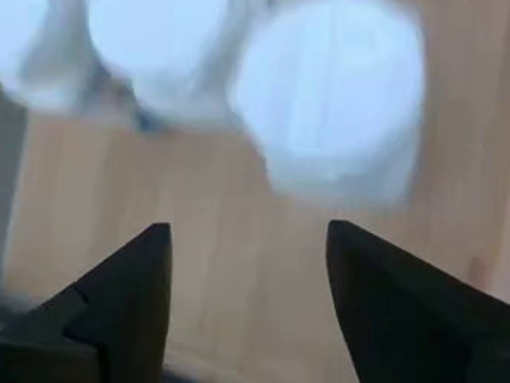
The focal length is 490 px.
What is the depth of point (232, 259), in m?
0.190
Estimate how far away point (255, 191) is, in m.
0.188
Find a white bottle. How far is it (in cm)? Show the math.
Location: (330, 73)
Endpoints: (235, 80), (423, 102)
Size in the image = sqrt((423 - 235)^2 + (102 - 80)^2) = 189 px
Physical size ≈ 3.8 cm
Distance from the camera = focal length * physical size / size in the image = 490 * 3.8 / 189 = 9.9 cm
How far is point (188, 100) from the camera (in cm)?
12.2
